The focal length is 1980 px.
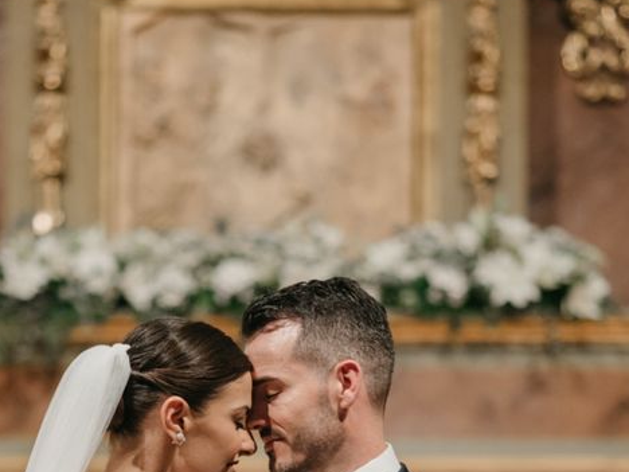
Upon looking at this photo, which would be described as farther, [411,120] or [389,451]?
[411,120]

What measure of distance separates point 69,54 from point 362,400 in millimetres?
5364

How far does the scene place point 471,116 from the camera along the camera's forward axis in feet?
31.1

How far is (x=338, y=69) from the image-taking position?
9.68 metres

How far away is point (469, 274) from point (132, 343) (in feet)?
13.5

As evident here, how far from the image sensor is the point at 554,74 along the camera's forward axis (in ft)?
31.9

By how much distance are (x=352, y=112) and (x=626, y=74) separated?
4.45ft

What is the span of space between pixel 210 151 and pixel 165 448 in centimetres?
525

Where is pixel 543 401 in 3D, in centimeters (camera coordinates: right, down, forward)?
(98, 71, 850)

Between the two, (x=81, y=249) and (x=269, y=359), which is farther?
(x=81, y=249)

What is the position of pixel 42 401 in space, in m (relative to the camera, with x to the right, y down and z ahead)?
(-1.17, 0.71, 8.44)

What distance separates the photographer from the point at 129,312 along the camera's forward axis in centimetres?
858

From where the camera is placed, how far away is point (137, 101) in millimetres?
9660

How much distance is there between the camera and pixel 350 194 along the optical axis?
377 inches

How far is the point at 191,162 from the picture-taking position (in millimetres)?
9597

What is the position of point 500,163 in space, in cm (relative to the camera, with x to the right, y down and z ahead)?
(89, -35, 946)

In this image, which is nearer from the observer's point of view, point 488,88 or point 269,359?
point 269,359

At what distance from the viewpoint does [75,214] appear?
31.0 feet

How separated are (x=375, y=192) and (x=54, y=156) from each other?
1.56m

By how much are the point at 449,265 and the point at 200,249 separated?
1.09 metres

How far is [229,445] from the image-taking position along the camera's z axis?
178 inches
